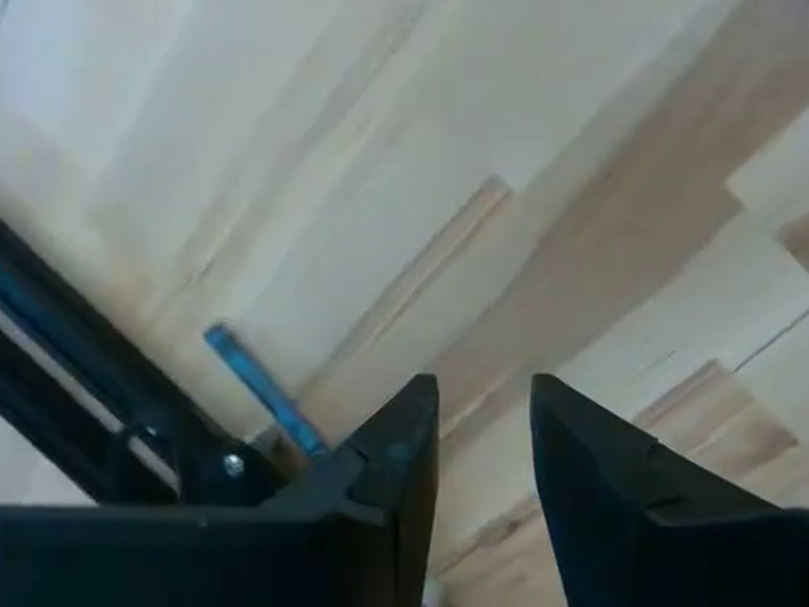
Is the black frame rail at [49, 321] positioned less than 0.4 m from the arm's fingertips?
yes
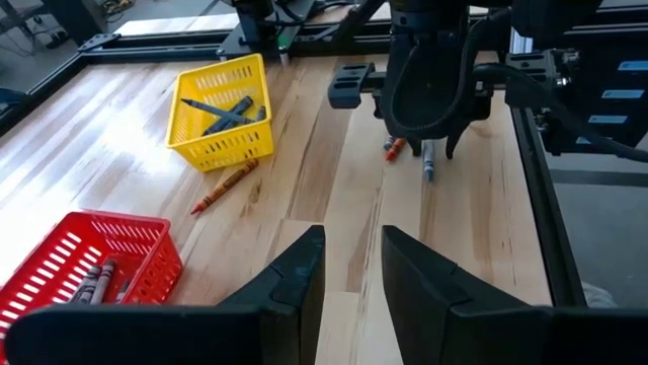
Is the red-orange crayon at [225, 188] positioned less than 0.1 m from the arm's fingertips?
no
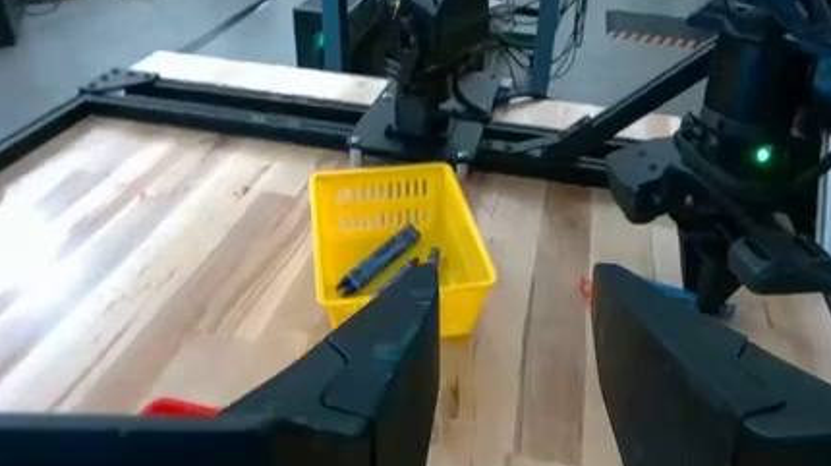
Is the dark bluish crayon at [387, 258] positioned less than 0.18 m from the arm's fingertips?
no
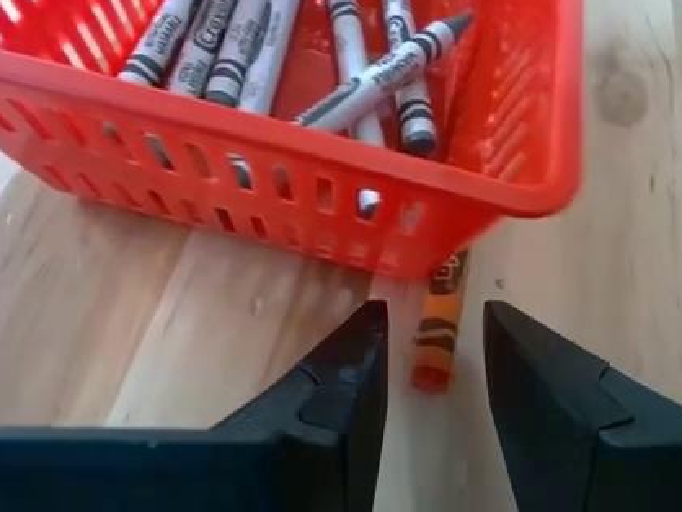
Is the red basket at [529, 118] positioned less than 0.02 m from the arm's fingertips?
no
